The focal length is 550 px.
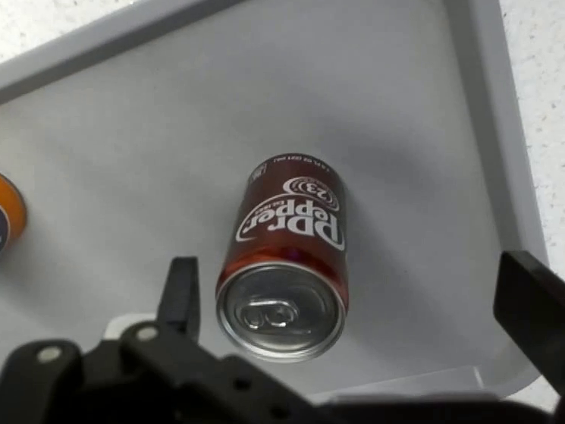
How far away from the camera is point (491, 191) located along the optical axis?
30.8 centimetres

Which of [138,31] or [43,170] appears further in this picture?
[43,170]

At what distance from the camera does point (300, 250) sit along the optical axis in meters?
0.225

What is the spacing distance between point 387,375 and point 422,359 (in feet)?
0.089

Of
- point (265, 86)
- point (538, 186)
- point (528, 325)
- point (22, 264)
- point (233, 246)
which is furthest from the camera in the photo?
point (22, 264)

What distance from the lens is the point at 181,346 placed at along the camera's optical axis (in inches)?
4.15

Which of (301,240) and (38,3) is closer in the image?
(301,240)

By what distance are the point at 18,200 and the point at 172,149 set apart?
0.107 meters

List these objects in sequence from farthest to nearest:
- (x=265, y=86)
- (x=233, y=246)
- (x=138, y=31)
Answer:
(x=265, y=86) > (x=138, y=31) > (x=233, y=246)

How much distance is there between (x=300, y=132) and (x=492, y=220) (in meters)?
0.119

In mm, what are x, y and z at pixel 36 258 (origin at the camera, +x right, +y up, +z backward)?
(-165, -31, -359)

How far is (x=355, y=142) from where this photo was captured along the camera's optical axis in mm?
302

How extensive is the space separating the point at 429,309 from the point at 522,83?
0.146 metres

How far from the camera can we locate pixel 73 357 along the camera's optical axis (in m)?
0.102

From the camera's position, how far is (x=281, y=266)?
0.726ft

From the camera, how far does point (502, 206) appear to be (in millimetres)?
306

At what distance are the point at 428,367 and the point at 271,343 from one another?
0.181 meters

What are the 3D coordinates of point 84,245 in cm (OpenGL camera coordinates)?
(-12.8, -2.2, -35.1)

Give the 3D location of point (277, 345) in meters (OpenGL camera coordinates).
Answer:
(-0.003, -0.057, -0.238)

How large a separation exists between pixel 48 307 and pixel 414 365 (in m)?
0.257

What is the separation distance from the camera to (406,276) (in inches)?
13.51

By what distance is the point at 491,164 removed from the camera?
0.972 ft

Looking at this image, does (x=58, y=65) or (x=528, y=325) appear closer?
(x=528, y=325)
